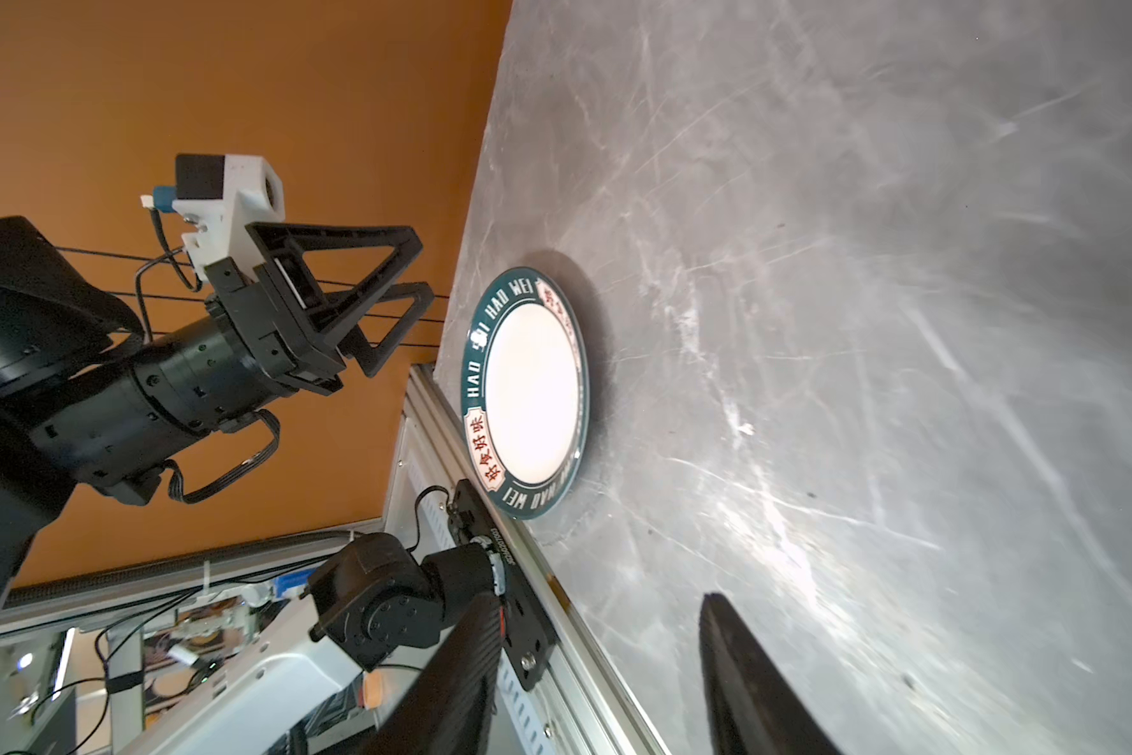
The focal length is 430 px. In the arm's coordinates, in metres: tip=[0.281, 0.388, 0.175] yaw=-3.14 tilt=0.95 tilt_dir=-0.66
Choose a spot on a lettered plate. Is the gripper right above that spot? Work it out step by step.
Lettered plate: at (524, 384)
Spot straight below the gripper: (840, 500)
Offset right in the image: about -0.258 m
Offset up in the image: about 0.056 m
Image right, in the arm's axes = (cos(yaw), sin(yaw)) = (cos(-3.14), sin(-3.14)) = (-1.000, -0.002)
Image up, in the arm's axes = (-sin(yaw), cos(yaw)) = (0.002, -1.000)
Move = offset right * image right + offset up * image up = -0.258 * (-1.000, -0.002) + 0.056 * (0.002, -1.000) = (0.258, -0.055) m
Target = tip + move = (0.281, 0.388) + (0.258, -0.055) = (0.539, 0.333) m
Distance to move = sqrt(0.258^2 + (-0.055)^2) = 0.264 m
Lined up (within 0.02 m)? 0.264 >= 0.02, so no
